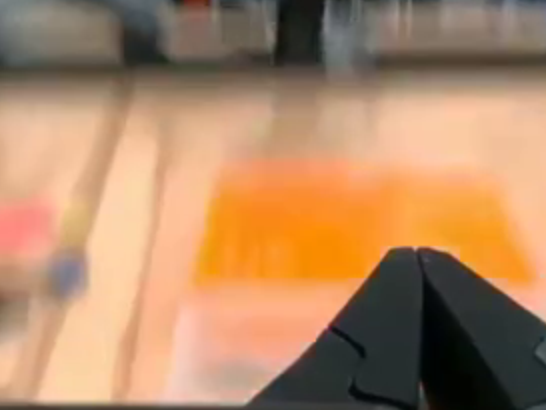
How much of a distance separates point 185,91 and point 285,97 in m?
0.10

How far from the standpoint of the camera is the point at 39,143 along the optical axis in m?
0.58

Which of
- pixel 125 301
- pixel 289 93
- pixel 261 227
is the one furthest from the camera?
pixel 289 93

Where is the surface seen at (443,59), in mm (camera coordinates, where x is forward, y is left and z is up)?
(700, -192, 164)

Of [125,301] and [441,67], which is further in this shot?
[441,67]

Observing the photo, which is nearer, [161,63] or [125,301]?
[125,301]

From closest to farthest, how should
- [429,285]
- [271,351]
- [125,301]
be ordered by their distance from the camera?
[429,285]
[271,351]
[125,301]

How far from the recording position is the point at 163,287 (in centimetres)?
43.4

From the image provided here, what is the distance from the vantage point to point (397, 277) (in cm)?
9.1

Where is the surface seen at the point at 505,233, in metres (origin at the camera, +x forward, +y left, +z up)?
(0.466, -0.173, -0.021)

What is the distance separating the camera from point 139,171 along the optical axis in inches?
21.43

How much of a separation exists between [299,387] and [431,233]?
16.63 inches

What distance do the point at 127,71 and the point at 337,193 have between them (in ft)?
0.99

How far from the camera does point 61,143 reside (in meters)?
0.58

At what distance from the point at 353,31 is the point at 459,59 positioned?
124 mm

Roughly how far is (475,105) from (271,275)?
12.34 inches

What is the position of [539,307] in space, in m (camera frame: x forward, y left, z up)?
(0.407, -0.174, -0.067)

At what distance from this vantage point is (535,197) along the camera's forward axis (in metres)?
0.50

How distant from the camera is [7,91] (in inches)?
26.05

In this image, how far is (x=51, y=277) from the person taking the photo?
0.45m

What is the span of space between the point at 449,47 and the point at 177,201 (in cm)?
37.9

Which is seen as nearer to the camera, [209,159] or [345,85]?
[209,159]

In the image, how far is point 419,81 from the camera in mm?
670
